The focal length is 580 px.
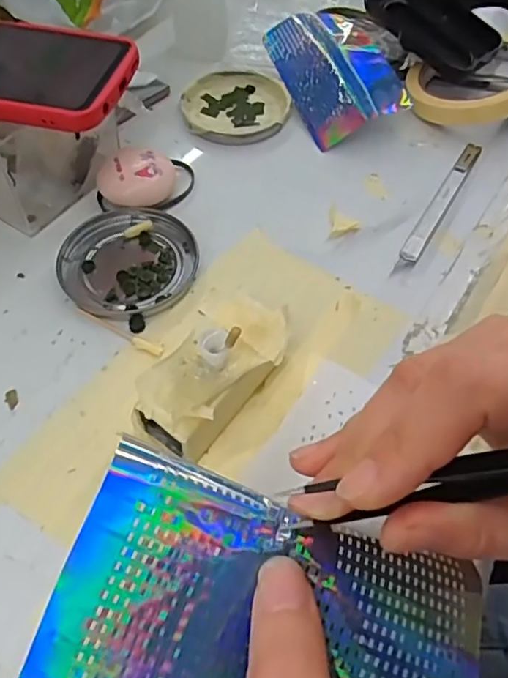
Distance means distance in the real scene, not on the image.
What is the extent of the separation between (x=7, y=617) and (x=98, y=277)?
0.566 ft

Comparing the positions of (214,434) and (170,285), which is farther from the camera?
(170,285)

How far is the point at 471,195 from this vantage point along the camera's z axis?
38.4 centimetres

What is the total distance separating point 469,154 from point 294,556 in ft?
1.083

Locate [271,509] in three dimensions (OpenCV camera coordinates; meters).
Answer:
(0.005, 0.049, 0.178)

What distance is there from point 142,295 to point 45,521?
126 mm

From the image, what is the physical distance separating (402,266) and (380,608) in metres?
0.203

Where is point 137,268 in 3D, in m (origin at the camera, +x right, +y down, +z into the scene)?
(-0.068, -0.042, 0.341)

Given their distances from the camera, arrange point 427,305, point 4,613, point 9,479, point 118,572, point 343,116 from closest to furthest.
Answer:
point 118,572 → point 4,613 → point 9,479 → point 427,305 → point 343,116

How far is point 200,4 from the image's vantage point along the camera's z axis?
0.437 m

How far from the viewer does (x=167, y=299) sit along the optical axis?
12.98 inches

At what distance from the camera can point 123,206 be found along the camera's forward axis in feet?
1.181

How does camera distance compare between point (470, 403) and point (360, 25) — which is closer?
point (470, 403)

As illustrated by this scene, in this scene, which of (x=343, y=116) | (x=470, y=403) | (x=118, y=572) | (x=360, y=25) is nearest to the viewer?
(x=470, y=403)

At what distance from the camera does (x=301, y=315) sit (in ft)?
1.078

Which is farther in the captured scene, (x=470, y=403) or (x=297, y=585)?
(x=297, y=585)

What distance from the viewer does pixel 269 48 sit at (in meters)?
0.452

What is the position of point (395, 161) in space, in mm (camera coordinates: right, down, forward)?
(99, -124, 398)

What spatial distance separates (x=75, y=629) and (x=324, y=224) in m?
0.268

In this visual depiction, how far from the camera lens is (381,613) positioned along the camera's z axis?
0.630 ft

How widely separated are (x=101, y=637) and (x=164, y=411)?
10.1 cm

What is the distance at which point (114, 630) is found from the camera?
16.7 centimetres

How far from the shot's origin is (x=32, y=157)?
0.351 meters
